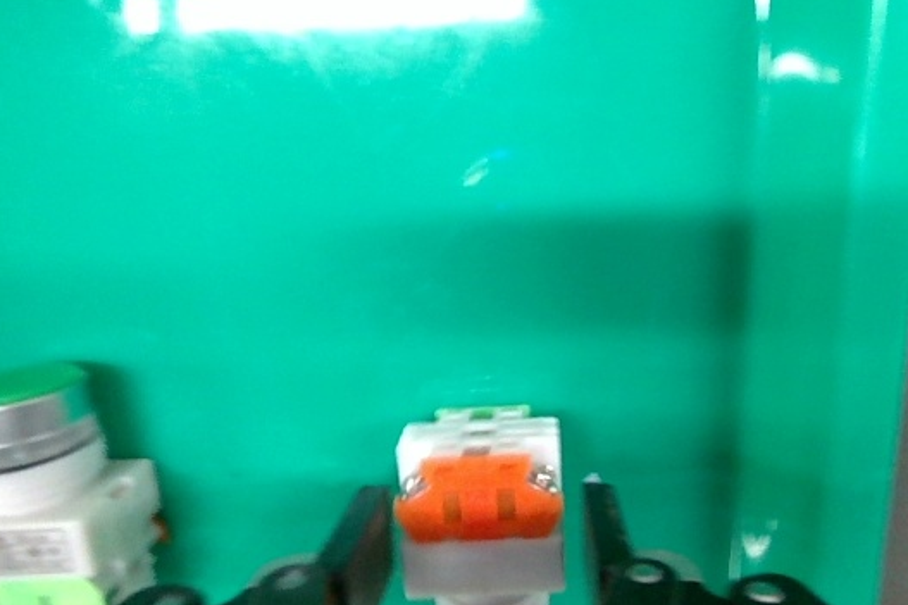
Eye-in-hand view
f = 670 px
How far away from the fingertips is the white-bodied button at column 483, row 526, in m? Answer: That's about 0.023 m.
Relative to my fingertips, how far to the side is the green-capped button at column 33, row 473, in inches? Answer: Probably 4.0 in left.
